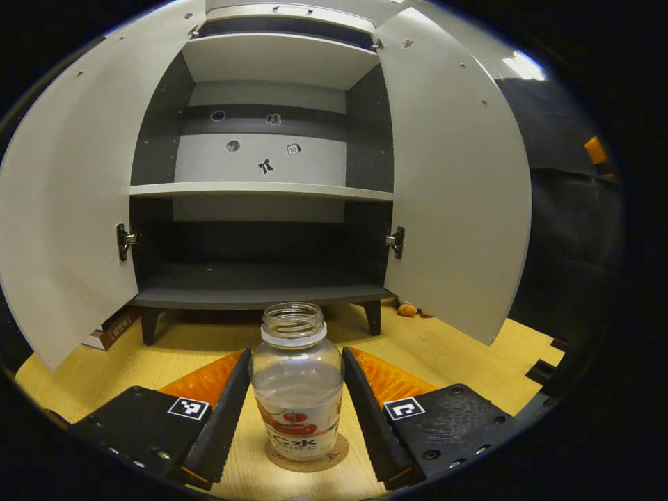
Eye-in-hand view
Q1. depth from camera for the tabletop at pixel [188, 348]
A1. 298 millimeters

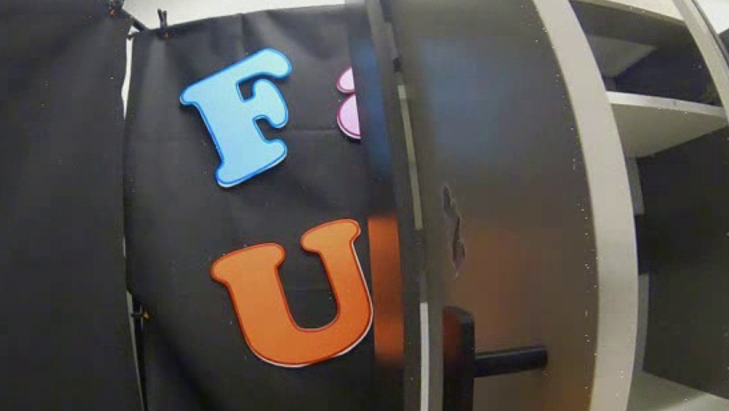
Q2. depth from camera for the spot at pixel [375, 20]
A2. 364 millimeters

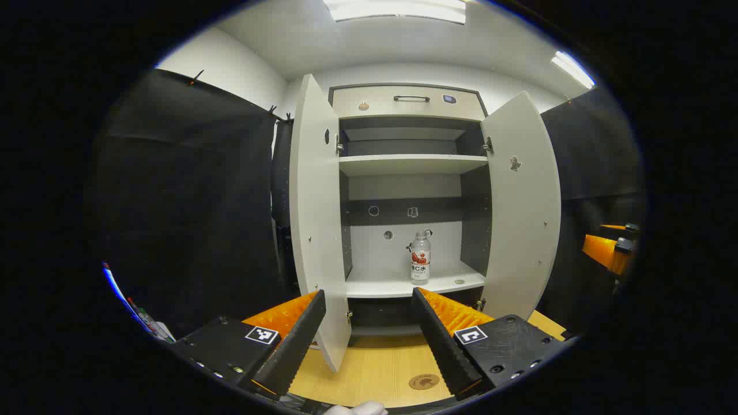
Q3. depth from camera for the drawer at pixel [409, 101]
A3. 471 millimeters

